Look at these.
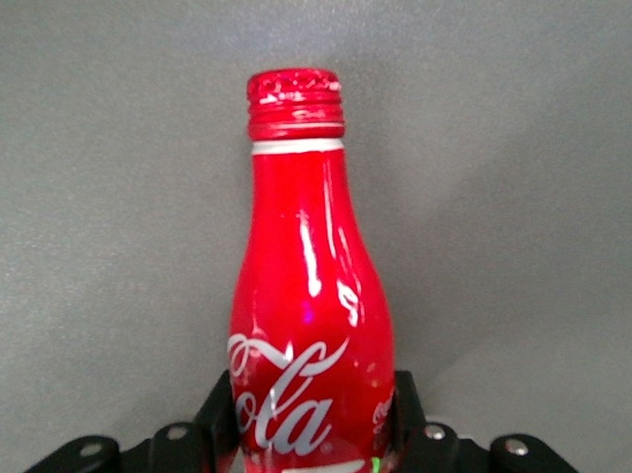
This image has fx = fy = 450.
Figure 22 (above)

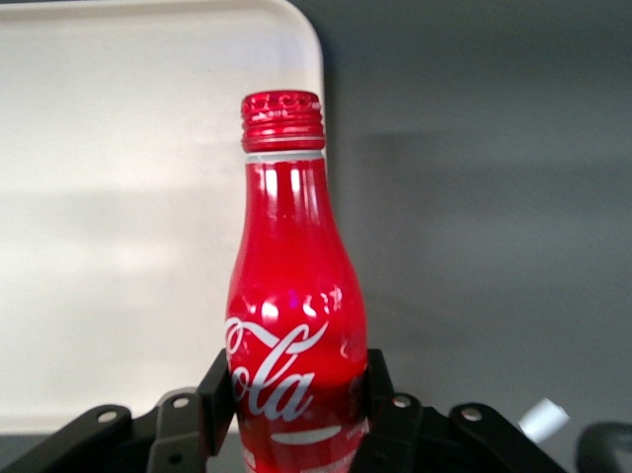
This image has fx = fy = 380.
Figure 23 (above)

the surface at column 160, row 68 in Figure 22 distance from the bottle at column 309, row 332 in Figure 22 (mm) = 101
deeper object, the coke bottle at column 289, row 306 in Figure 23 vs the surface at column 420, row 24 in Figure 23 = surface at column 420, row 24 in Figure 23
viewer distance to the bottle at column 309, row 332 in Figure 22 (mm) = 117
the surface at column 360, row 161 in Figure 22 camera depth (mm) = 158
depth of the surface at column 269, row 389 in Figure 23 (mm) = 121
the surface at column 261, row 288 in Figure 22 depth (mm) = 122
